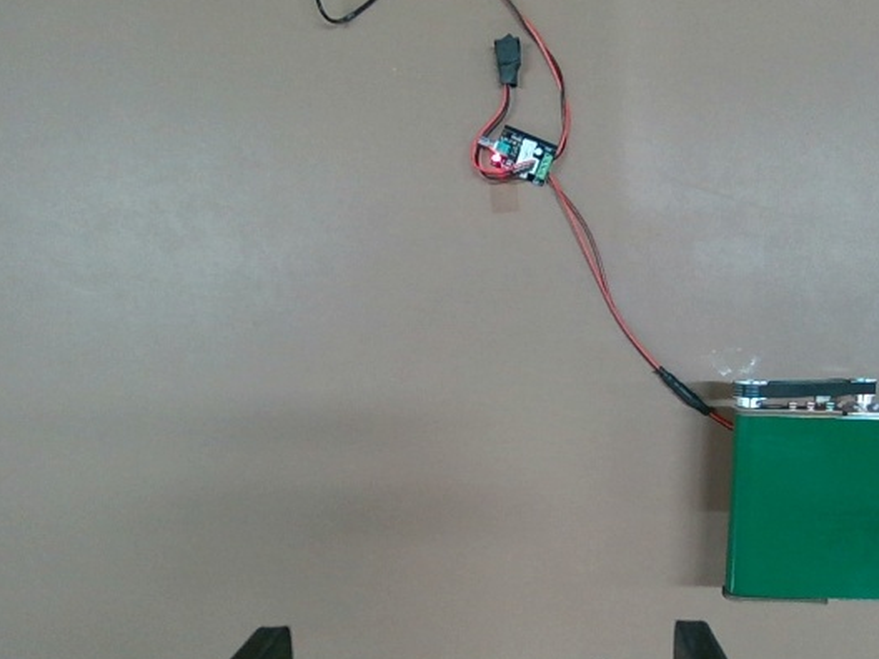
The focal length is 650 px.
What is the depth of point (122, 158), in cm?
56.6
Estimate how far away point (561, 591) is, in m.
0.60
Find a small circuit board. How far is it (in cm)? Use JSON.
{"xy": [520, 153], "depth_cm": 53.9}
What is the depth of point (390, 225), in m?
0.56
